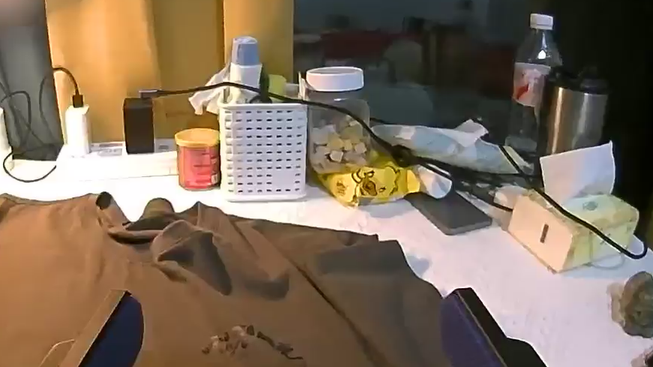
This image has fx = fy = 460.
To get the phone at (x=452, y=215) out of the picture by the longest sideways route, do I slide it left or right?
Left
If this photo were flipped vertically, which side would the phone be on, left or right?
Right
